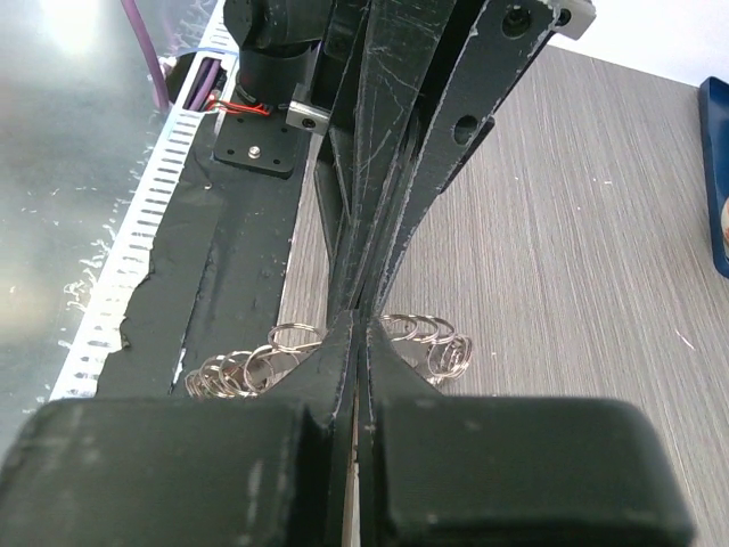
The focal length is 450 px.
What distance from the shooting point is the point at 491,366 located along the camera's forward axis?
0.352 meters

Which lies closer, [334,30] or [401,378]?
[401,378]

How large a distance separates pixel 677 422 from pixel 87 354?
17.82 inches

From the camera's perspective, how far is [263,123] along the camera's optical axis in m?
0.409

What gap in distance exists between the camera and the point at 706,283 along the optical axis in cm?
45.4

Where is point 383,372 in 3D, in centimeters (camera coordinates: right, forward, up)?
(0.4, 9.4, -2.1)

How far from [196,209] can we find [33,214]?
0.113m

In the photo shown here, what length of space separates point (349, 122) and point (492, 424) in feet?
0.511

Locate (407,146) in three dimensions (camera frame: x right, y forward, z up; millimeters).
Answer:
(13, 144, 41)

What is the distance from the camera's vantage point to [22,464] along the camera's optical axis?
0.031 metres

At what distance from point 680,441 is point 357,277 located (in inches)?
14.06

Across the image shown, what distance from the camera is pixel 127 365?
29.0cm

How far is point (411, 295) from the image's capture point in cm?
36.7

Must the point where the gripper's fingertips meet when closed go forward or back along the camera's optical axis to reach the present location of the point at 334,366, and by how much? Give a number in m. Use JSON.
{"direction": "back", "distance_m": 0.052}

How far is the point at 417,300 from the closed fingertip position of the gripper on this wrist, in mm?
221

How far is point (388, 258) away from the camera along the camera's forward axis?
15.1 centimetres

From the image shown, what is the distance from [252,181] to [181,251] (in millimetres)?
88

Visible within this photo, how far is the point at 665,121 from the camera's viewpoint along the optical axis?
0.583 m

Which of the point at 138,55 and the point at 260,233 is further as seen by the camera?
the point at 138,55

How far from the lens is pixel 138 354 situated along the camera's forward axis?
0.295 metres

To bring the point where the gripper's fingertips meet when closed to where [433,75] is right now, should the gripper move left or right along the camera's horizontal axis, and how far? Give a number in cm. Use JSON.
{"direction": "right", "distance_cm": 2.3}

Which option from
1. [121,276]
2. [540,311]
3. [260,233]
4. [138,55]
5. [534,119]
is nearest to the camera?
[121,276]

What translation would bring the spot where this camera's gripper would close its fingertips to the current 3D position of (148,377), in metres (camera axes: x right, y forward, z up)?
(-0.140, 0.140, -0.050)

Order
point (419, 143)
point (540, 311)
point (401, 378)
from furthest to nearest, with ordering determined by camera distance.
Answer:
point (540, 311), point (419, 143), point (401, 378)

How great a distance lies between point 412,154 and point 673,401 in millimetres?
369

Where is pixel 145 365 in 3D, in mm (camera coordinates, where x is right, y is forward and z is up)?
(-146, 293, -61)

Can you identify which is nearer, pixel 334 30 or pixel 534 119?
pixel 334 30
